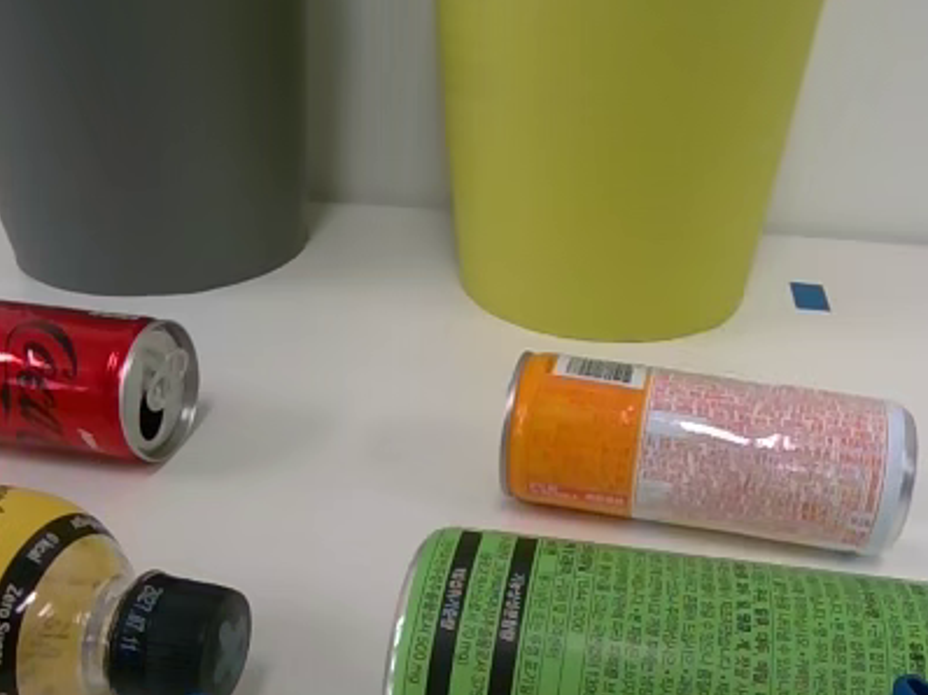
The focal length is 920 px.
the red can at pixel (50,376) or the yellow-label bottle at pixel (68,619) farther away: The red can.
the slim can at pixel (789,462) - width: 5.0 centimeters.
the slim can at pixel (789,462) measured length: 13.2 centimeters.
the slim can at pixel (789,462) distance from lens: 29.1 centimeters.
